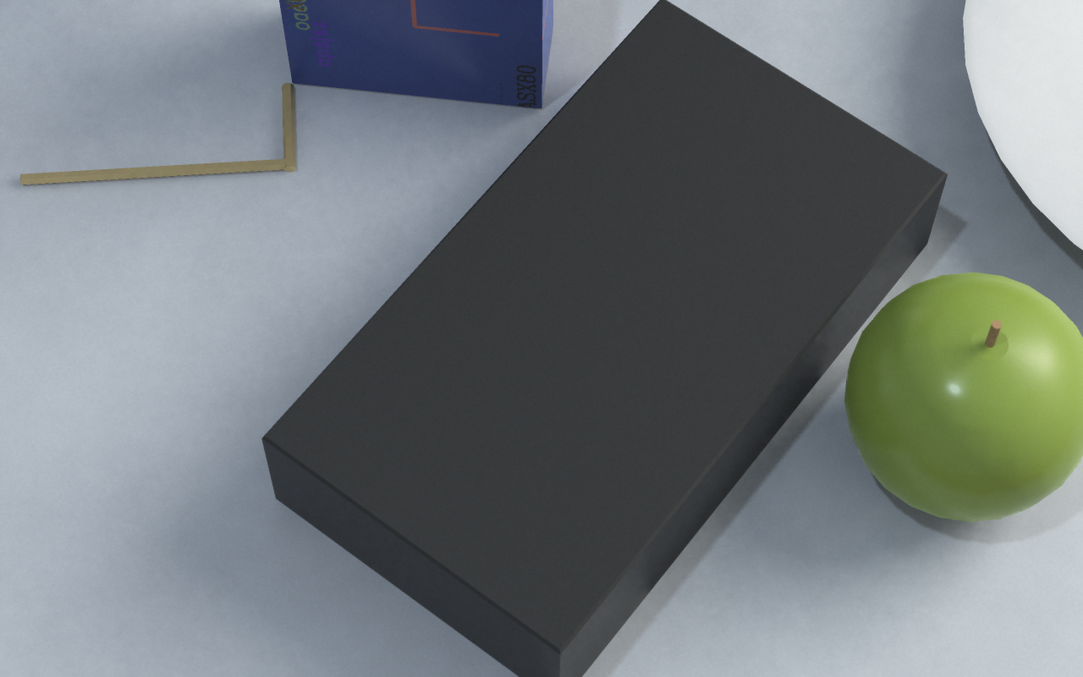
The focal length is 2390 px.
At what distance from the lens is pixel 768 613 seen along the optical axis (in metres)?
0.627

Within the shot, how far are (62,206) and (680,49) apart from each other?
0.182 meters

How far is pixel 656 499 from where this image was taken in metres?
0.599

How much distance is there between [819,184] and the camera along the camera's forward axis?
2.107 feet

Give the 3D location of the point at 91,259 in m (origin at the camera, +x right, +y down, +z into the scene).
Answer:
(-0.127, -0.022, 0.676)

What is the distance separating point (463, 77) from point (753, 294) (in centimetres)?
11.9

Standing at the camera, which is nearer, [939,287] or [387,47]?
[939,287]

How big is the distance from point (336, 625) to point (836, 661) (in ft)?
0.429

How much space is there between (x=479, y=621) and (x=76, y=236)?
0.563 feet

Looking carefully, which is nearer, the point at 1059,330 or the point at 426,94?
the point at 1059,330

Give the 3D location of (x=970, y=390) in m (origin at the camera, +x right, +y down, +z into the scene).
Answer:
(0.106, 0.013, 0.593)

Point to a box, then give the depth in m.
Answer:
[604, 344], 0.619 m

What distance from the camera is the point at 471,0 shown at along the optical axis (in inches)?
25.80

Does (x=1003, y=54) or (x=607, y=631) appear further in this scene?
(x=1003, y=54)

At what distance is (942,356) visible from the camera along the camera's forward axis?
59.7cm

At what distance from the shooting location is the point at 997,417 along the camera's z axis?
592mm

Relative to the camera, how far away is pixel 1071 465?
0.608 meters

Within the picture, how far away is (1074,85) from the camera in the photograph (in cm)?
69.7
